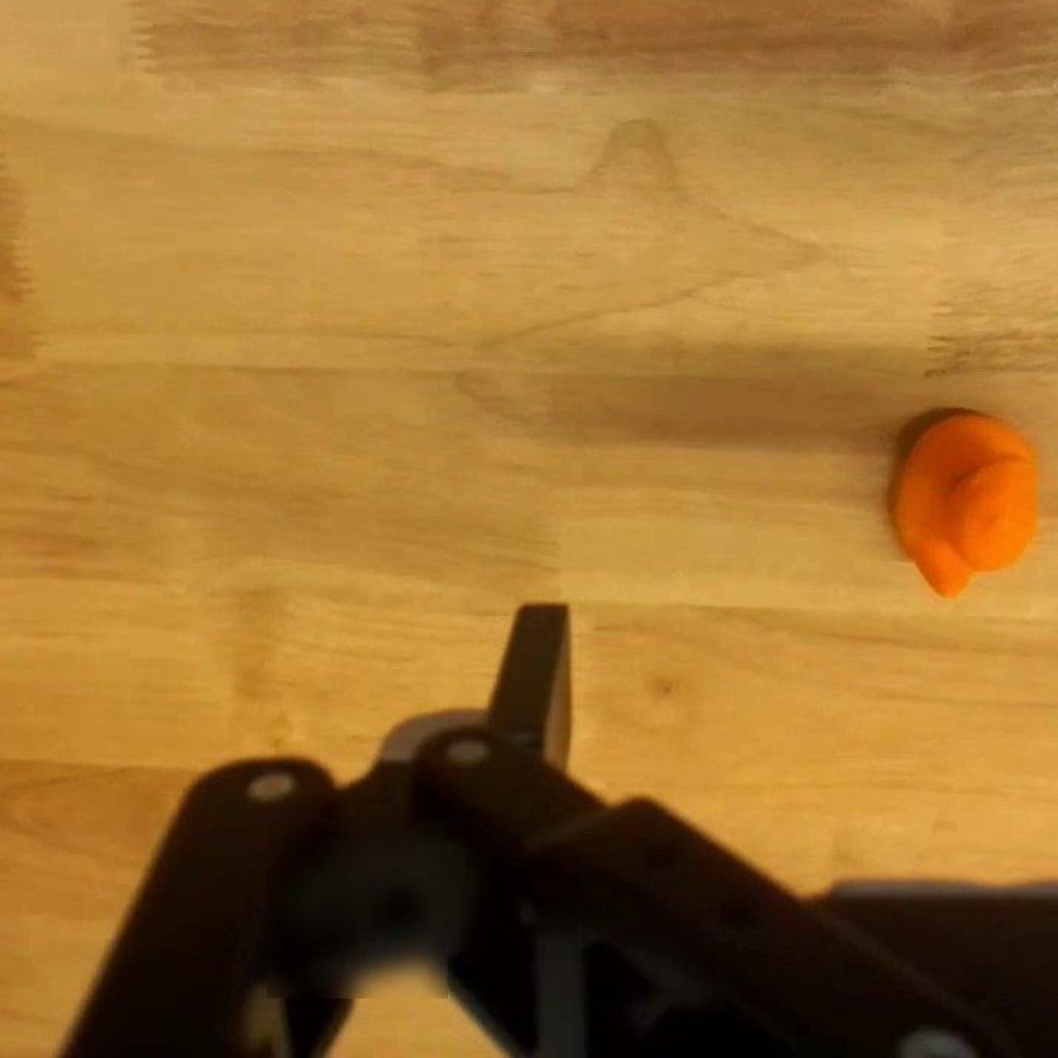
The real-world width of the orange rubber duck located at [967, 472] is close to 0.043 metres.
